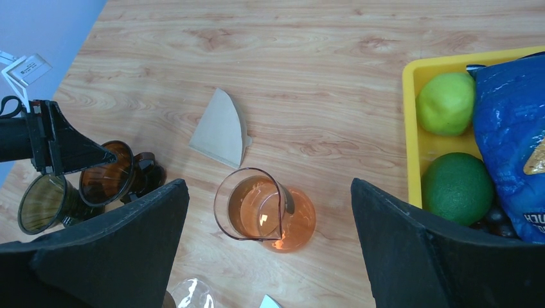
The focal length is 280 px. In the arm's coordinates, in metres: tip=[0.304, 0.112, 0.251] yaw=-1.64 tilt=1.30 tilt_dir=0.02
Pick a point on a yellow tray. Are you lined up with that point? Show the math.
Yellow tray: at (428, 145)
Where the gripper would land if lowered vertically: (326, 235)
Error right in the image ≈ 0.139 m
Error up in the image ≈ 0.101 m
Image right, in the arm's axes = (cos(yaw), sin(yaw)) = (cos(-1.64), sin(-1.64)) = (-0.069, -0.998)
Image up, in the arm's axes = (-sin(yaw), cos(yaw)) = (0.998, -0.069)
Move = error right × image right + error up × image up = 0.139 × (-0.069, -0.998) + 0.101 × (0.998, -0.069) = (0.091, -0.146) m
New position = tip + move = (0.304, 0.112) + (0.091, -0.146) = (0.395, -0.034) m
Distance to move = √(0.091² + (-0.146)²) = 0.172 m
Lined up (within 0.02 m)? 0.172 ≥ 0.02, so no
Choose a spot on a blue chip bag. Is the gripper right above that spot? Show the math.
Blue chip bag: at (509, 104)
Where the gripper would land if lowered vertically: (326, 235)
Error right in the image ≈ 0.191 m
Error up in the image ≈ 0.095 m
Image right, in the arm's axes = (cos(yaw), sin(yaw)) = (cos(-1.64), sin(-1.64)) = (-0.069, -0.998)
Image up, in the arm's axes = (-sin(yaw), cos(yaw)) = (0.998, -0.069)
Move = error right × image right + error up × image up = 0.191 × (-0.069, -0.998) + 0.095 × (0.998, -0.069) = (0.082, -0.197) m
New position = tip + move = (0.304, 0.112) + (0.082, -0.197) = (0.386, -0.085) m
Distance to move = √(0.082² + (-0.197)²) = 0.213 m
Lined up (within 0.02 m)? 0.213 ≥ 0.02, so no
